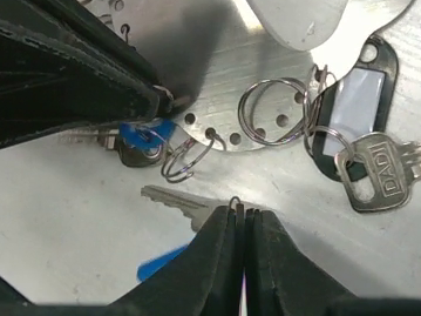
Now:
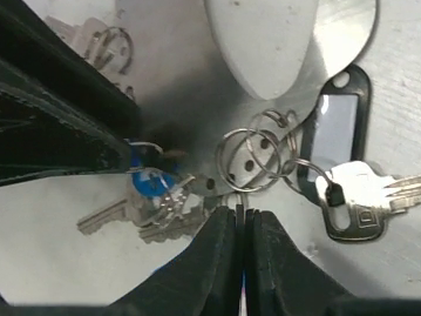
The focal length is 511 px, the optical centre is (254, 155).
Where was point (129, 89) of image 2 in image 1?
[125, 28]
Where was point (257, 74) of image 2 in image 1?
[286, 12]
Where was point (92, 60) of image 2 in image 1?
out of view
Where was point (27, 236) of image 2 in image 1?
[1, 187]
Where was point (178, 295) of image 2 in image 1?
on the gripper
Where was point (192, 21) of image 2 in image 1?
out of view
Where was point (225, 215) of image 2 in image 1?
on the gripper
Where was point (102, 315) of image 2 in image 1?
on the gripper
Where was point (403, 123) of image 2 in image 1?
out of view
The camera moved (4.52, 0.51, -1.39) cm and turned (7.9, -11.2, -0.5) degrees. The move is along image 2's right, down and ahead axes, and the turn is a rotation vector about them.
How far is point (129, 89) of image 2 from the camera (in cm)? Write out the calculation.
Same point in image 1: (125, 28)
Lens distortion: small
Corrected for the turn = (125, 28) rotated by (-7.9, 11.2, 0.5) degrees = (230, 103)
Parallax in x = 230 − 129 = 101 px
Pixels from centre = 230 − 254 = -24 px
Depth = (focal length × move right − pixels from centre × move ahead) ÷ parallax = (511 × 4.52 − (-24) × (-1.39)) ÷ 101 = (2309.72 − 33.36) ÷ 101 = 2276.36 ÷ 101 = 22.5 cm
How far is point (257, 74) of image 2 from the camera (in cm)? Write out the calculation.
Same point in image 1: (286, 12)
Lens distortion: small
Corrected for the turn = (286, 12) rotated by (-7.9, 11.2, 0.5) degrees = (388, 83)
Parallax in x = 388 − 257 = 131 px
Pixels from centre = 388 − 254 = 134 px
Depth = (focal length × move right − pixels from centre × move ahead) ÷ parallax = (511 × 4.52 − 134 × (-1.39)) ÷ 131 = (2309.72 − (-186.26)) ÷ 131 = 2495.98 ÷ 131 = 19.1 cm
